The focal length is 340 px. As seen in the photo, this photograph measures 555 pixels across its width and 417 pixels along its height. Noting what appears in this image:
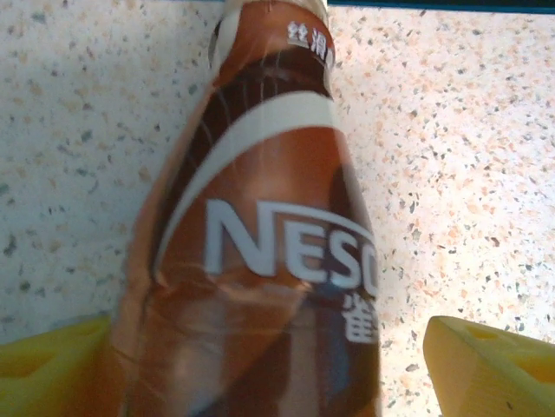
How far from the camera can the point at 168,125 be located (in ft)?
0.363

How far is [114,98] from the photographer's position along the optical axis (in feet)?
0.353

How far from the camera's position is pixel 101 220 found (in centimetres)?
10.0

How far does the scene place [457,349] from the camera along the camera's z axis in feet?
0.251

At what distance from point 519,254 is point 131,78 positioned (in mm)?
162

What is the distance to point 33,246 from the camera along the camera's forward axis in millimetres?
94

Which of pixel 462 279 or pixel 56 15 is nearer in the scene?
pixel 56 15

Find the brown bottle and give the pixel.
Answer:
(260, 261)

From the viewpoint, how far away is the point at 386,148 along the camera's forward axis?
0.427 feet

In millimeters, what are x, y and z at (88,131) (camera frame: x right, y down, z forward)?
(-58, -24, 104)

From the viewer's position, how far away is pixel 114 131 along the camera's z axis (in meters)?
0.106

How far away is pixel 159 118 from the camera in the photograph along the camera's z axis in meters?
0.110

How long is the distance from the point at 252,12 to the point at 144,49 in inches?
1.92

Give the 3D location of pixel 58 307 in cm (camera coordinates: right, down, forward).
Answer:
(-6.1, 2.8, 9.3)

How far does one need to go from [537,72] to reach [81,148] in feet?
0.649

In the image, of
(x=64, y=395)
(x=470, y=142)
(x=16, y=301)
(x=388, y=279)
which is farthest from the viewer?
(x=470, y=142)

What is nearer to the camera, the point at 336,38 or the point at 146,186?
the point at 146,186
